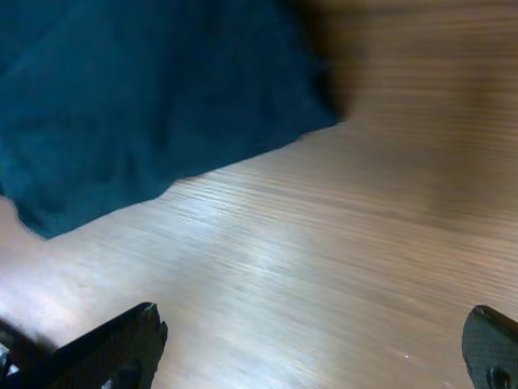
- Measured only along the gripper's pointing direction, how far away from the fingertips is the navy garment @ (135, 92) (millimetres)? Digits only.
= 113
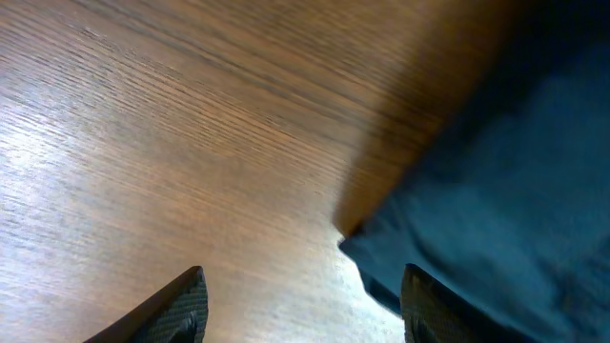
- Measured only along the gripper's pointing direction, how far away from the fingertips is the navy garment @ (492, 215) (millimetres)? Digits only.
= 45
